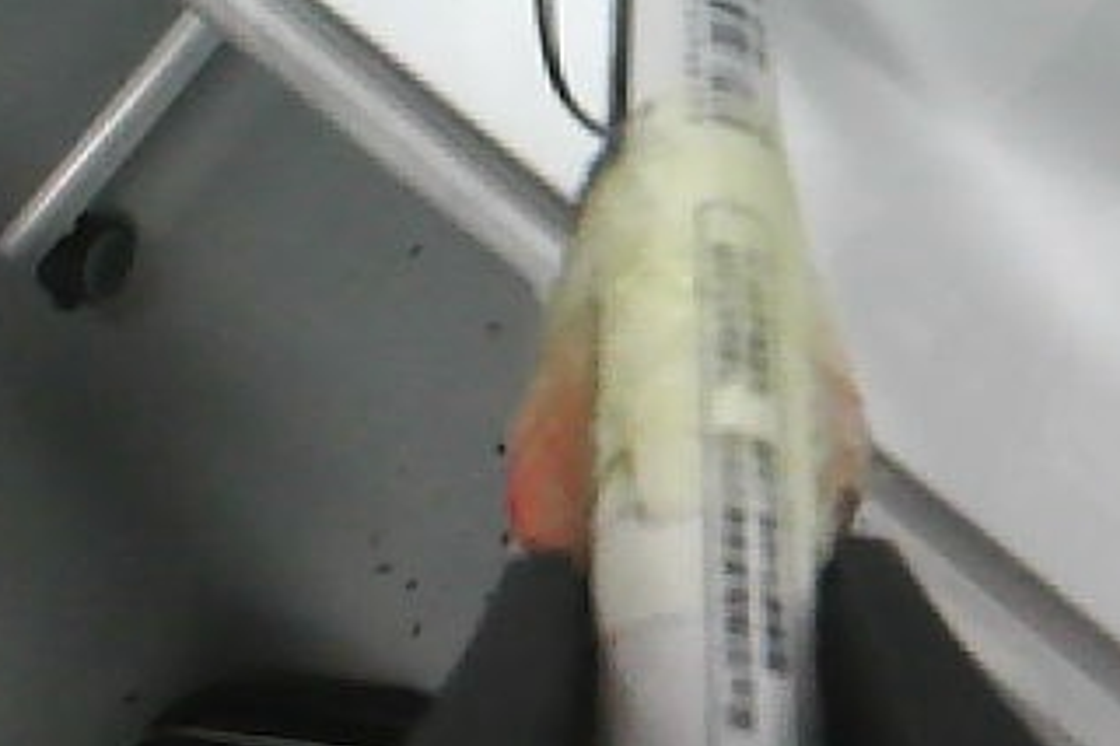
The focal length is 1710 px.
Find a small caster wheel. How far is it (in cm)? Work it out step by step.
Pixel: (85, 267)
Edge pixels: (54, 303), (127, 223)
Size in the image = sqrt((127 - 54)^2 + (303 - 223)^2) = 108 px
Real size: about 7.1 cm
Depth = focal length * real size / size in the image = 1710 * 7.1 / 108 = 112.4 cm
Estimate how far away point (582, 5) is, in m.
0.20
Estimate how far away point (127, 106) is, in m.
1.13
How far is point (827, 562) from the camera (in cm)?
11.0
